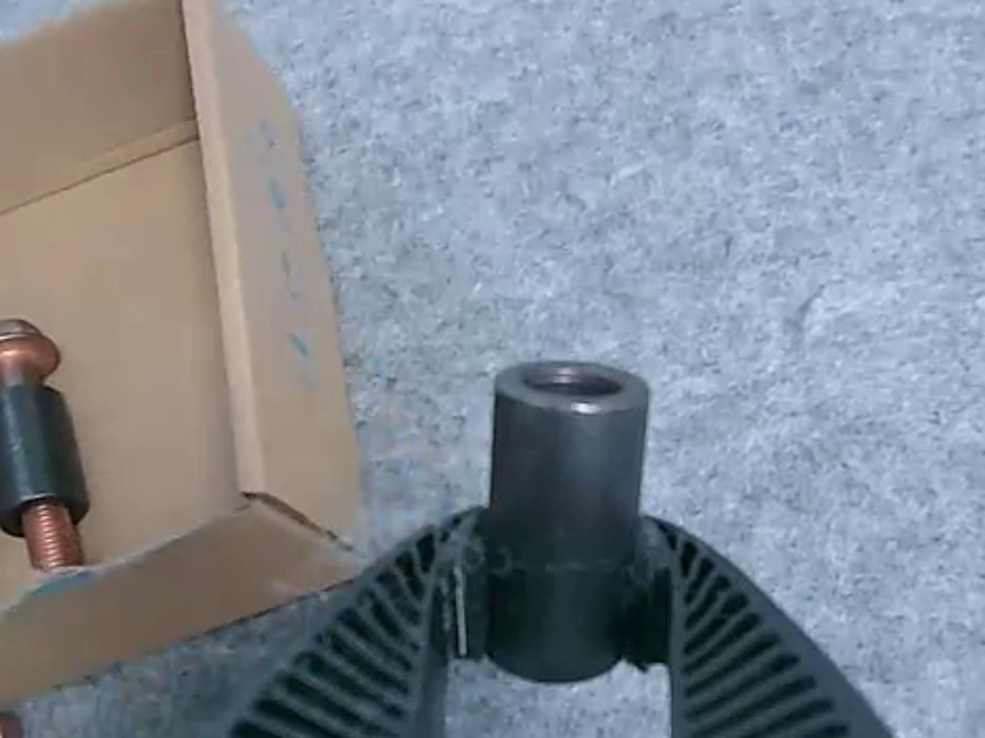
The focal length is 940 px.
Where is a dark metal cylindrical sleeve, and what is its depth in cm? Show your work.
Pixel: (571, 421)
Opposite edges: (550, 681), (571, 364)
Size in pixels = √((571 − 550)² + (681 − 364)²) = 318 px
True size ≈ 4.1 cm
Depth = focal length × true size ÷ size in pixels = 940 × 4.1 ÷ 318 = 12.1 cm
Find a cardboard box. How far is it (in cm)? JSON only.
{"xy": [116, 199], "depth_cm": 27.6}
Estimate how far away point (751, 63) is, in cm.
25.8
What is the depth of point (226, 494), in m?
0.23
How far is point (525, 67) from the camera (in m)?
0.27
